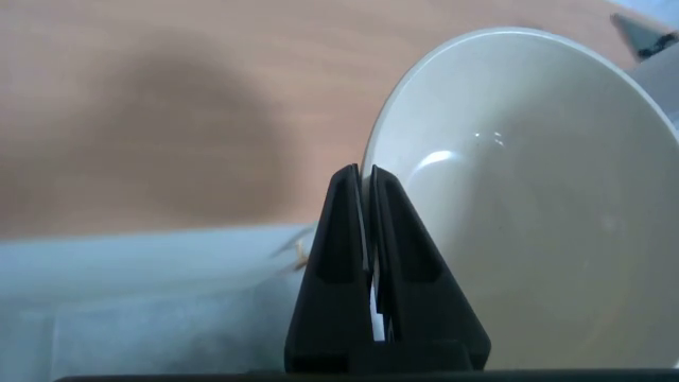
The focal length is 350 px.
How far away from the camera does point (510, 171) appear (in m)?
0.183

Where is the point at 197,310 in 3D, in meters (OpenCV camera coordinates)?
(-0.371, 0.303, 0.914)

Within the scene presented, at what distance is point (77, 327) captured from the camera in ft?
2.576

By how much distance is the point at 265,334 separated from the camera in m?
0.978

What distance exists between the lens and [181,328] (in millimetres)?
884

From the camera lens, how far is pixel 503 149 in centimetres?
18.3

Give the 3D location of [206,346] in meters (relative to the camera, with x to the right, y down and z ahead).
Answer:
(-0.343, 0.392, 0.899)

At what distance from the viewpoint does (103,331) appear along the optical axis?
0.806 metres

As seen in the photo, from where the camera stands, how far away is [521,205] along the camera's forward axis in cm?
18.1

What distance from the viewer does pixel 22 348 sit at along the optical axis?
641 mm

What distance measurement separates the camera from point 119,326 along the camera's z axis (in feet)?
2.700
